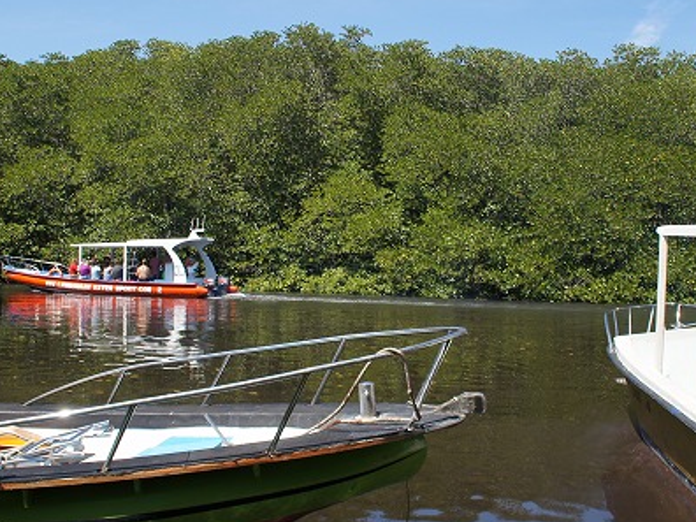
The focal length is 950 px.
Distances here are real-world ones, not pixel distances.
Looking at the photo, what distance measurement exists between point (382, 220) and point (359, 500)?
29.3m

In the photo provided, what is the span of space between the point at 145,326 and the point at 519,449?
1536 cm

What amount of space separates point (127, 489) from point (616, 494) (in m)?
5.18

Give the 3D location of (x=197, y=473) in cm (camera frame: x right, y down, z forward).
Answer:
(-95, 135, 604)

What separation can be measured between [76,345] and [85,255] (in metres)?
21.8

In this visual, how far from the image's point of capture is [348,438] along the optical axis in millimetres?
6378

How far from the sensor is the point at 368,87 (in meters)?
44.2

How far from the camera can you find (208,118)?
4406 cm

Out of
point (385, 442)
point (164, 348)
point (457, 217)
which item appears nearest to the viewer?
point (385, 442)

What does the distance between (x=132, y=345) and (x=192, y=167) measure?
70.5ft

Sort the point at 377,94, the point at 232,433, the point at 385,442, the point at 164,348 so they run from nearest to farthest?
the point at 385,442 → the point at 232,433 → the point at 164,348 → the point at 377,94

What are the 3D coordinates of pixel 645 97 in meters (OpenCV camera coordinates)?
(13.43, -7.37, 42.33)

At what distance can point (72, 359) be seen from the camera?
57.9 feet

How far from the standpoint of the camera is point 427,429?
673 cm

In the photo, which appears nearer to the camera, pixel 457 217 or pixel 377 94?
pixel 457 217

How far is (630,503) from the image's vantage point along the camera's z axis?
8.86 metres

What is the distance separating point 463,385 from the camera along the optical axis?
1456 cm

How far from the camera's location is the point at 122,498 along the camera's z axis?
6.02m

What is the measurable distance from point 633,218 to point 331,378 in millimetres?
22615

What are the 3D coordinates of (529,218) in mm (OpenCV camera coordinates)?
(7042, -1634, 36424)

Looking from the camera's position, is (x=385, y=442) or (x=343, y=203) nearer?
(x=385, y=442)

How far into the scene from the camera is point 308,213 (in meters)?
39.8
